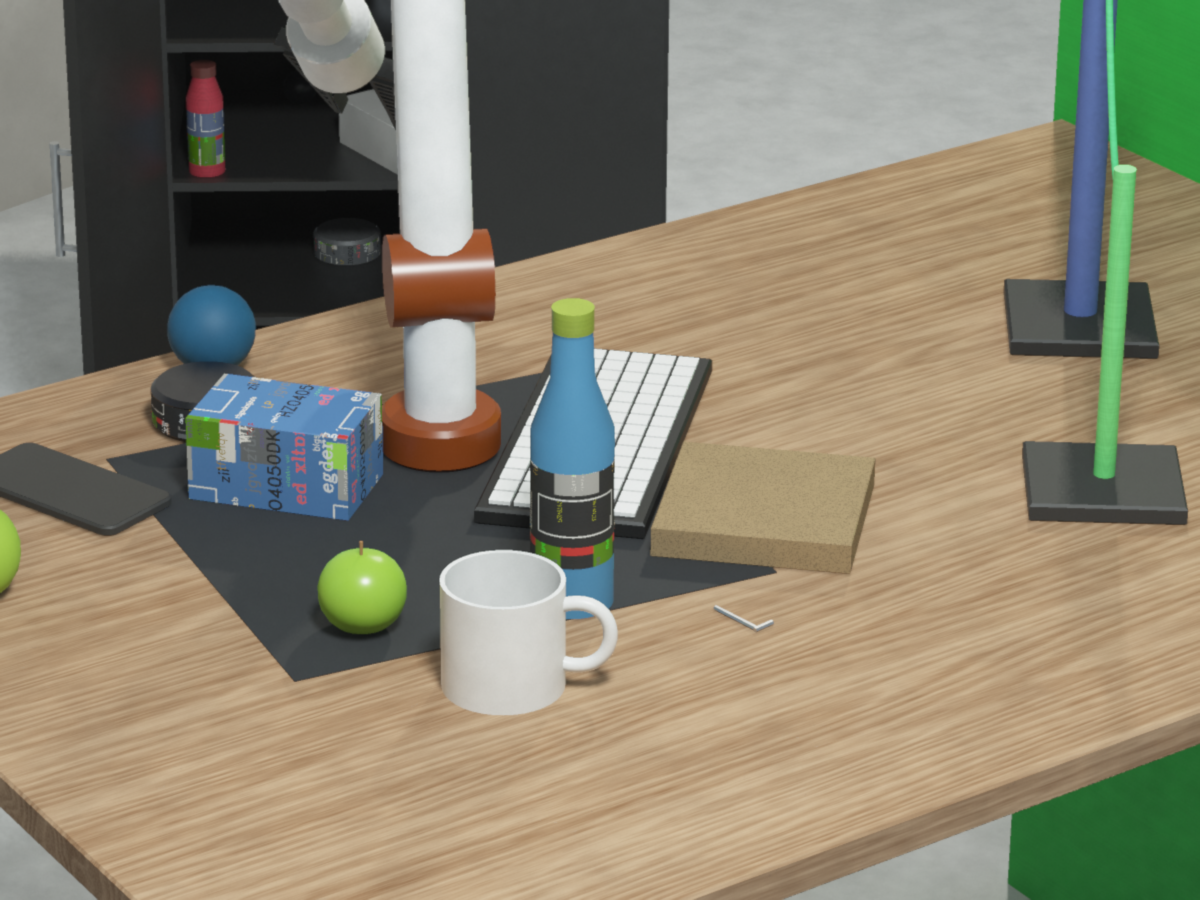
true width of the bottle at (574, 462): 6 centimetres.
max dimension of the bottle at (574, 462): 22 centimetres.
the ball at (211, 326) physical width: 7 centimetres.
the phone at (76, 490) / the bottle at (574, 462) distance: 44 centimetres.
